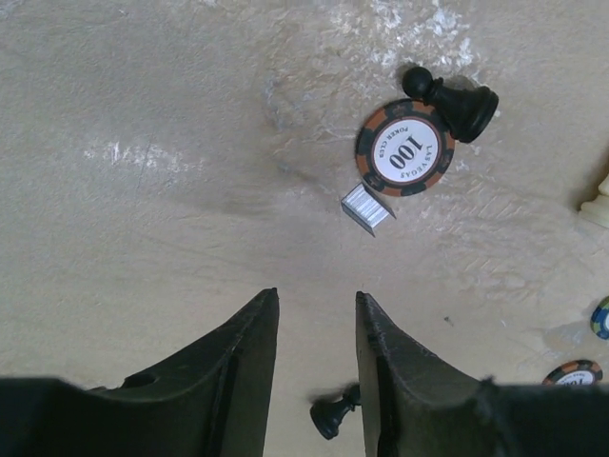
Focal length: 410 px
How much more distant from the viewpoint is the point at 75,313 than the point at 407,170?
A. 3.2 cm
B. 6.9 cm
A.

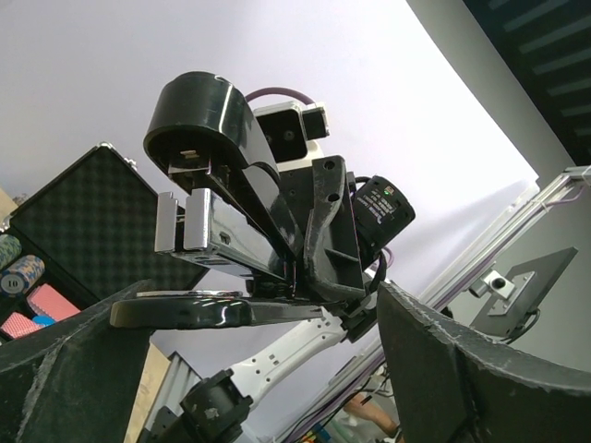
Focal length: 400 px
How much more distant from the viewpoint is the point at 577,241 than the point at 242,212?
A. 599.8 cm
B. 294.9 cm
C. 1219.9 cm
B.

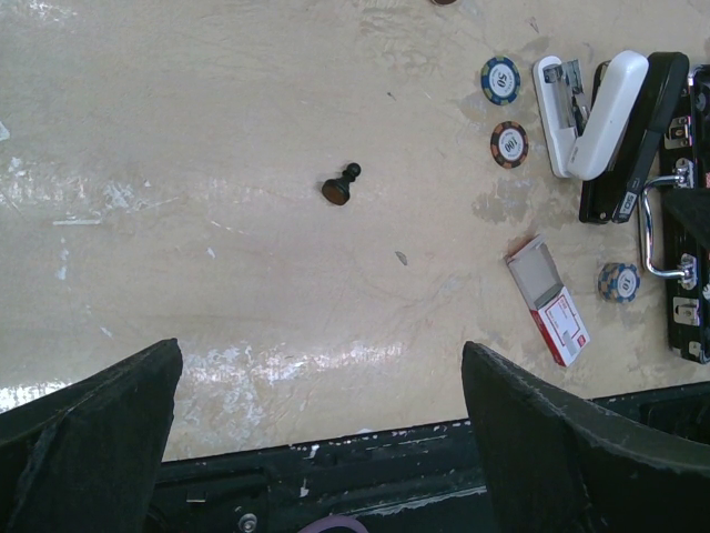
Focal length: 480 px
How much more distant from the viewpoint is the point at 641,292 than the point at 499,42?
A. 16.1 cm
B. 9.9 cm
B.

